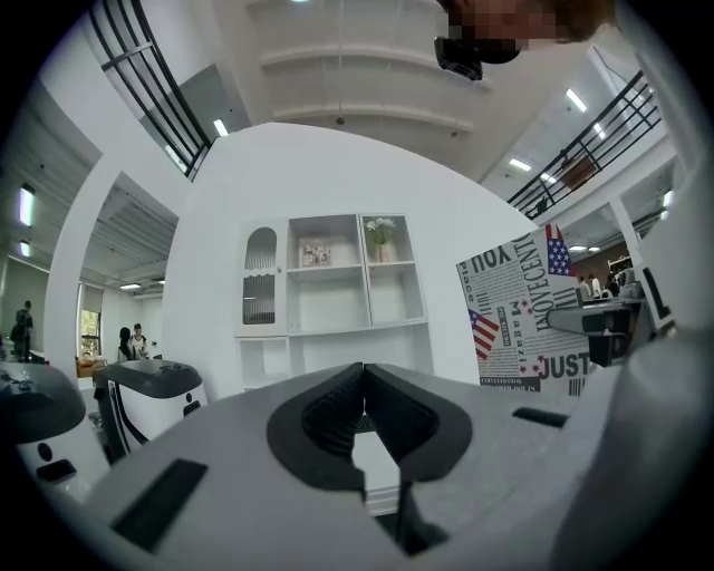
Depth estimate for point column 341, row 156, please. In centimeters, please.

~134.3 cm

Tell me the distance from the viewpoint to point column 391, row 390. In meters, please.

~0.078 m

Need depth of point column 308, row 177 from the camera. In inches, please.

~49.3 in

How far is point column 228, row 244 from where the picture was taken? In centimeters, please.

~106.2 cm

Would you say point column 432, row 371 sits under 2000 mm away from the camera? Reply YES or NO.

YES

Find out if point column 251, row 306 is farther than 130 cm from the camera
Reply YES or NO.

NO

